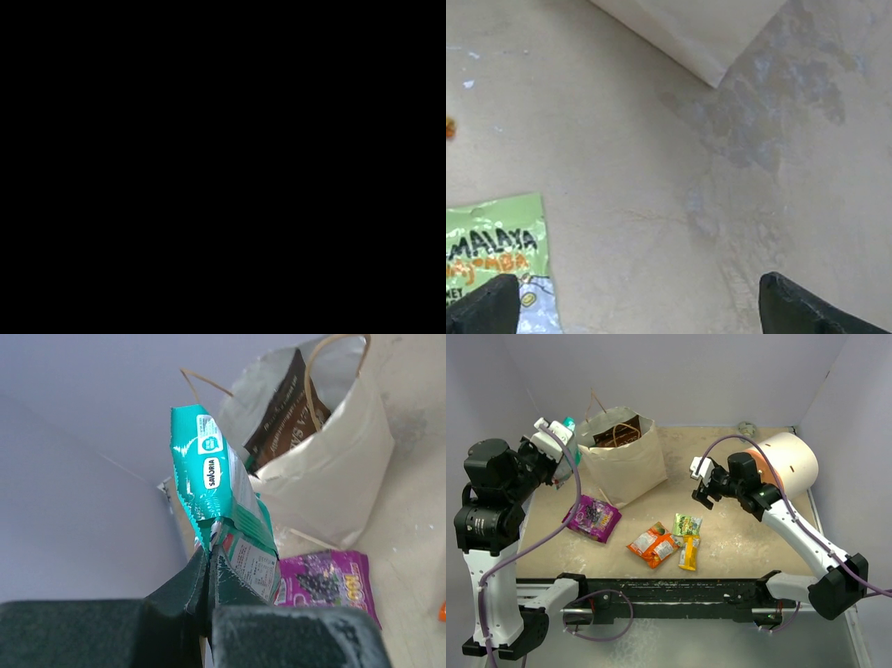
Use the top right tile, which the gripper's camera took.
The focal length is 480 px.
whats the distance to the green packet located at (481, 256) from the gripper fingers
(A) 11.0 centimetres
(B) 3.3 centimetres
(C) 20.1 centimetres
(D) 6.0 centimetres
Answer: (C) 20.1 centimetres
